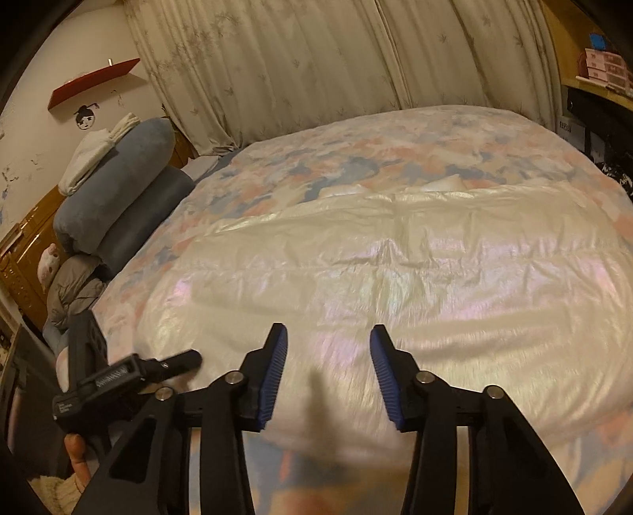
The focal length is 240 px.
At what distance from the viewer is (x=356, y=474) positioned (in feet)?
0.44

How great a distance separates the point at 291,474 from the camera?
0.14 meters
